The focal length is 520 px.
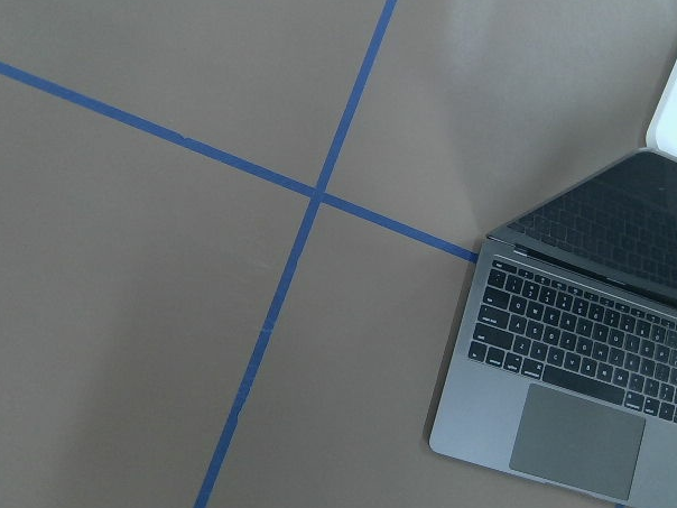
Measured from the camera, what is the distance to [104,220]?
0.47 meters

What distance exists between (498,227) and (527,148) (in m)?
0.11

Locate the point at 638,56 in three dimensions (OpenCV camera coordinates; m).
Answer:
(0.336, -0.221, 0.578)

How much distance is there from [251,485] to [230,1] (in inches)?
17.87

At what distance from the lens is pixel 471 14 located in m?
0.55

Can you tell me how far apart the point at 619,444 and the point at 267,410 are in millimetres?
360

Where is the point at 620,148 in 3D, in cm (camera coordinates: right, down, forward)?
(30.7, -11.5, 56.3)

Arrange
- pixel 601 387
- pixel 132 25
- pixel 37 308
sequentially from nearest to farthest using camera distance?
pixel 37 308 < pixel 132 25 < pixel 601 387

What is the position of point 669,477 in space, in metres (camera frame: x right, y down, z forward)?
(0.345, 0.233, 0.534)

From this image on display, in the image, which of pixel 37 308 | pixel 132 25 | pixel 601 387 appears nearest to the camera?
pixel 37 308

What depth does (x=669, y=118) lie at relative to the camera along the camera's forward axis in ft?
1.86

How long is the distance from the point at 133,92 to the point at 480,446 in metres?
0.47

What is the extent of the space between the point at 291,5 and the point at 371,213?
22.0cm

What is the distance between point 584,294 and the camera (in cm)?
53.5

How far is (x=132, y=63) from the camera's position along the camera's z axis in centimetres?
48.4

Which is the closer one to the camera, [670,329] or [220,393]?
[220,393]

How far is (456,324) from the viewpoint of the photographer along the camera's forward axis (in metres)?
0.52

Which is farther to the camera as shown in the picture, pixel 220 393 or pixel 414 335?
pixel 414 335

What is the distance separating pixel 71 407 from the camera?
0.45 m

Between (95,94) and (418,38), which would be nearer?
(95,94)

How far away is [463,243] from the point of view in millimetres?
523

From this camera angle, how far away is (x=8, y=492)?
0.43m

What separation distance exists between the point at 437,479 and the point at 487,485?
0.168 feet
